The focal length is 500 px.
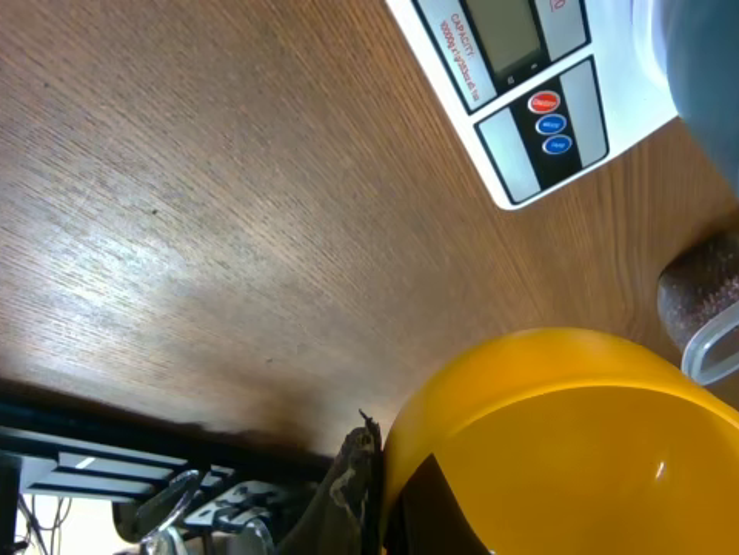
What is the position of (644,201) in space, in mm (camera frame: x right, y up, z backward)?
(192, 53, -338)

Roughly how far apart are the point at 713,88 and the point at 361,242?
0.560 feet

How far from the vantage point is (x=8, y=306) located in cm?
22.5

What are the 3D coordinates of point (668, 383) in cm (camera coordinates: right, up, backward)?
(4.5, -1.6, -7.3)

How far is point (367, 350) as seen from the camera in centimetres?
35.5

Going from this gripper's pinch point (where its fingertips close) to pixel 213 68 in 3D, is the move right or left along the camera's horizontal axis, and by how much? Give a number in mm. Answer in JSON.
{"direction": "left", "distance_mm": 59}

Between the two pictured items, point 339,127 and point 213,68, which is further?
point 339,127

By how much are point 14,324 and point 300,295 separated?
0.438 feet

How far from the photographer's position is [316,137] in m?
0.215

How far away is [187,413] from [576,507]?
289mm

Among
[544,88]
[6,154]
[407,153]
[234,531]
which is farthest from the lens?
[234,531]

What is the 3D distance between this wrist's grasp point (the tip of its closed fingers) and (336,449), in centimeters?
39.1

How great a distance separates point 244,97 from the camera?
0.628ft

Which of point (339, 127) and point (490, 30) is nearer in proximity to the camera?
point (490, 30)

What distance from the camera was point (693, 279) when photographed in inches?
16.12

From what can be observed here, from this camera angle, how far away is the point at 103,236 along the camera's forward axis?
0.706ft

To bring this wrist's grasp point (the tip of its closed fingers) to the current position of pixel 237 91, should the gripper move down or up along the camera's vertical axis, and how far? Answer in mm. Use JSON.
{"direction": "up", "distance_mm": 103}

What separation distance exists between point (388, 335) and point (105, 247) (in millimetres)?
189

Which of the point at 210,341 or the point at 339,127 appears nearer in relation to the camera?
the point at 339,127

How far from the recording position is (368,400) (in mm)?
414

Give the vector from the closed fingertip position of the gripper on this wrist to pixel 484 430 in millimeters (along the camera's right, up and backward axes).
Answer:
(18, 4, -3)

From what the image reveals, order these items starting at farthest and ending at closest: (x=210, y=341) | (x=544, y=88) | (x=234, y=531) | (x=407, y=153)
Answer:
(x=234, y=531)
(x=210, y=341)
(x=407, y=153)
(x=544, y=88)

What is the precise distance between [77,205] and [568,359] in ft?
0.641

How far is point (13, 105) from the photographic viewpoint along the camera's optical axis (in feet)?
0.551

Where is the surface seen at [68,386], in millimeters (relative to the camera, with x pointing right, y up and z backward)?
(-162, -58, -276)

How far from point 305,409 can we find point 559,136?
267 mm

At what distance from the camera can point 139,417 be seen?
1.050 feet
